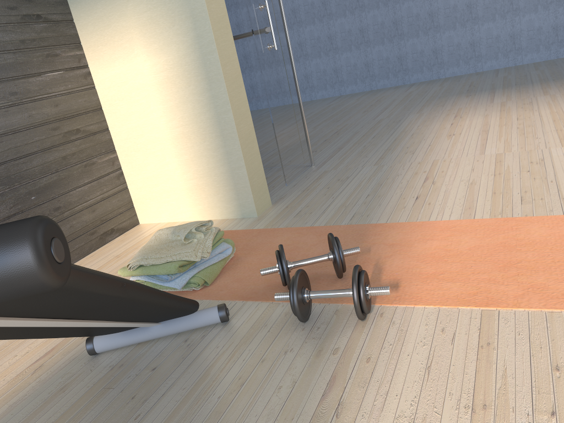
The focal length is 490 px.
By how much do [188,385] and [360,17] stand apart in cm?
681

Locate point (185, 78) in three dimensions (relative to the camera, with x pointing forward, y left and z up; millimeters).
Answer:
(2646, 521, 720)

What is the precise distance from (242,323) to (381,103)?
187 inches

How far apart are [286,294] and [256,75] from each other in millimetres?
2355

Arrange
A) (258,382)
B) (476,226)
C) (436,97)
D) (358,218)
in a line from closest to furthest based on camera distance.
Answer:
(258,382) → (476,226) → (358,218) → (436,97)

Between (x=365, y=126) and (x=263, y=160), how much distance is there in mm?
1387

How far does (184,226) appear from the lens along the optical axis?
7.35 feet

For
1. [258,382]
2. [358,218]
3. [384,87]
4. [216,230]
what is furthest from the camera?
[384,87]

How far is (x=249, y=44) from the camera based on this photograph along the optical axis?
11.6ft

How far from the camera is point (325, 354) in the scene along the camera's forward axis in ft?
4.71

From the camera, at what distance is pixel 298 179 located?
3.39 meters

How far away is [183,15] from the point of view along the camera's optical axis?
251 centimetres

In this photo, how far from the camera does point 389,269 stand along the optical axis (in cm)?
185

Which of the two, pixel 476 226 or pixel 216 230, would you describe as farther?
pixel 216 230

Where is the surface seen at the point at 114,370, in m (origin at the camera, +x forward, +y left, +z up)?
(1.60, 0.55, -0.52)

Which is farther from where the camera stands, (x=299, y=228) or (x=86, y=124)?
(x=86, y=124)

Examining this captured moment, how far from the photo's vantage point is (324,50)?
298 inches

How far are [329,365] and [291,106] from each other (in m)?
2.30

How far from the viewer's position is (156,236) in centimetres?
230

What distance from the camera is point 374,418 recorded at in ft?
3.79

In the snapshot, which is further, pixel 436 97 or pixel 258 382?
pixel 436 97

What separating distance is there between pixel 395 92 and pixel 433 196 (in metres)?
4.47

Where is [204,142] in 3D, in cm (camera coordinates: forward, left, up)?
(275, 44, 39)
